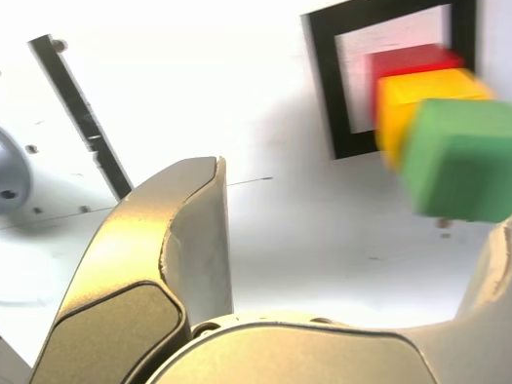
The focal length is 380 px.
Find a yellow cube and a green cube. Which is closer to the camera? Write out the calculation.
Yellow cube: pixel (401, 92), depth ≈ 18.8 cm
Green cube: pixel (470, 157), depth ≈ 13.9 cm
Comparison: 13.9 < 18.8
Closer to the camera: green cube
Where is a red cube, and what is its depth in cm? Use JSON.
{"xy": [426, 57], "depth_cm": 21.7}
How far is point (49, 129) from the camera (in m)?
0.31
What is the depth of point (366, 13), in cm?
23.1
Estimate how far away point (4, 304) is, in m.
0.47
